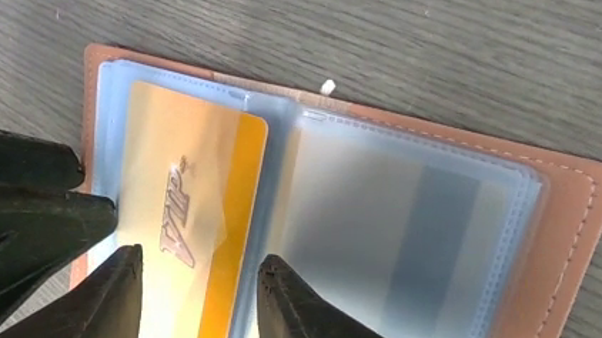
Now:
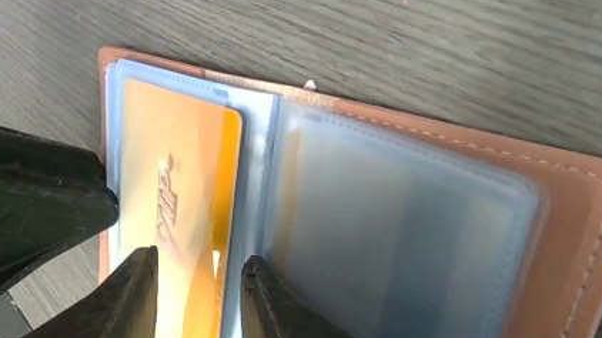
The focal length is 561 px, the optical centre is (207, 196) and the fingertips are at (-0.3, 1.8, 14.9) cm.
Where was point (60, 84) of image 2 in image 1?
[32, 84]
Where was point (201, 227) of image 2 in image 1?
[214, 227]
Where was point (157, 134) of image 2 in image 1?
[167, 136]
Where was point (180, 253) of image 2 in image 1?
[190, 253]
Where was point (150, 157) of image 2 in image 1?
[158, 159]
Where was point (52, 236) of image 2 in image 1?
[56, 251]
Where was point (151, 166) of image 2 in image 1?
[159, 168]
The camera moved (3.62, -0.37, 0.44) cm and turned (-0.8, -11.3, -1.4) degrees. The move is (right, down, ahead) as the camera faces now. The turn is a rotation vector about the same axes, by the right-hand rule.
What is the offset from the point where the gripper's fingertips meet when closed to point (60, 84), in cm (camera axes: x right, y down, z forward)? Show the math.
In image 1: (32, 84)
Lens distortion: small
With the camera's turn undone = (32, 84) rotated by (0.8, 11.3, 1.4) degrees = (150, 78)
Disparity in x = 150 - 60 = 90 px
Pixels from centre = 150 - 207 = -57 px
Depth = (focal length * move right - pixels from centre * move ahead) / disparity = (561 * 3.62 - (-57) * 0.44) / 90 = (2030.82 - (-25.08)) / 90 = 2055.9 / 90 = 22.8 cm
Right of the camera = (x - centre x) * depth / focal length = (60 - 207) * 22.8 / 561 = -6.0 cm
Down from the camera = (y - centre y) * depth / focal length = (84 - 196) * 22.8 / 561 = -4.6 cm
From the fingertips = (right, down, depth) - fingertips = (-6.0, -4.6, 22.8) - (-0.3, 1.8, 14.9) = (-5.7, -6.4, 7.9) cm
Is that point where the fingertips would close? no
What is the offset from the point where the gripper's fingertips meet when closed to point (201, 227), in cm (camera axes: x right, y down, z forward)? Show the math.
In image 1: (214, 227)
Lens distortion: small
With the camera's turn undone = (214, 227) rotated by (0.8, 11.3, 1.4) degrees = (326, 221)
Disparity in x = 326 - 201 = 125 px
Pixels from centre = 326 - 207 = 119 px
Depth = (focal length * move right - pixels from centre * move ahead) / disparity = (561 * 3.62 - 119 * 0.44) / 125 = (2030.82 - 52.36) / 125 = 1978.46 / 125 = 15.8 cm
Right of the camera = (x - centre x) * depth / focal length = (201 - 207) * 15.8 / 561 = -0.2 cm
Down from the camera = (y - centre y) * depth / focal length = (227 - 196) * 15.8 / 561 = 0.9 cm
From the fingertips = (right, down, depth) - fingertips = (-0.2, 0.9, 15.8) - (-0.3, 1.8, 14.9) = (0.1, -0.9, 0.9) cm
Is that point where the fingertips would close? maybe
